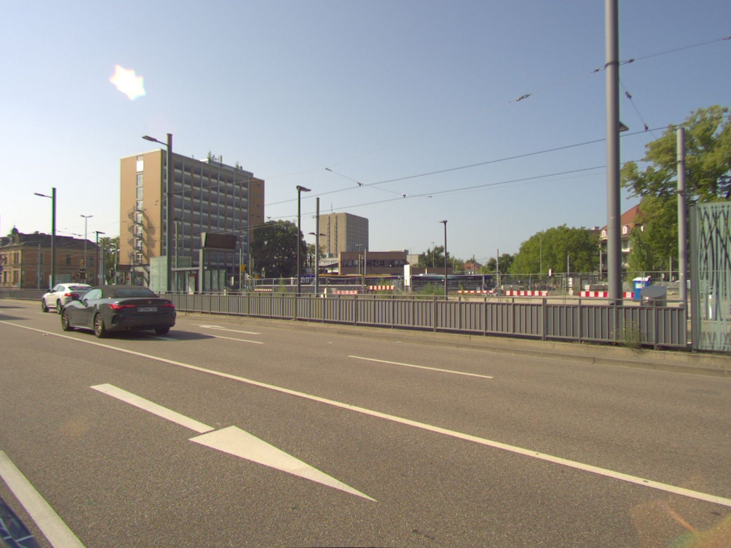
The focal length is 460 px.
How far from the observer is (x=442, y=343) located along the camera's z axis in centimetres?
1126

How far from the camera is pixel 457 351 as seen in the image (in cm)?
1062

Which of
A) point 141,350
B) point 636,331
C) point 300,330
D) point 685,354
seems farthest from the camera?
point 300,330

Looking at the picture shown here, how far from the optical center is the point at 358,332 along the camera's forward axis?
13.7m

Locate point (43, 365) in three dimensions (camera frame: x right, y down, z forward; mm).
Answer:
(-5821, 1607, 8024)

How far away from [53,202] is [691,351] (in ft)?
137

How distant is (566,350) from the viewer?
9.84 m

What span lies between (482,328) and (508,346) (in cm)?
101

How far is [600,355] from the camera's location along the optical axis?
9.18 metres

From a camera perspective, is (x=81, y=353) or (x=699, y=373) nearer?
(x=699, y=373)

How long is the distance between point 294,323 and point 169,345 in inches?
212

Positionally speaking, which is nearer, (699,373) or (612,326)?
(699,373)

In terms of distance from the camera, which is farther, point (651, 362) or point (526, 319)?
point (526, 319)

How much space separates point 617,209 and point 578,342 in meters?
2.80

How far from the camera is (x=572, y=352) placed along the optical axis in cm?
956

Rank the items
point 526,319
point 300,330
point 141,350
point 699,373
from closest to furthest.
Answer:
point 699,373 → point 141,350 → point 526,319 → point 300,330

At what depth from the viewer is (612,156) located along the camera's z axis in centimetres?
955

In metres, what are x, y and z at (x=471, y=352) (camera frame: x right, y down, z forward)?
(2.40, 1.73, 10.47)

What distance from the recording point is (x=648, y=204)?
169 feet

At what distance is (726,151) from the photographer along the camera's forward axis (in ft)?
155

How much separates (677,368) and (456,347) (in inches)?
171

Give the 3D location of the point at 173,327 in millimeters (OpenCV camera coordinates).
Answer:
(-4912, 1333, 11489)

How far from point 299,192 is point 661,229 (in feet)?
164
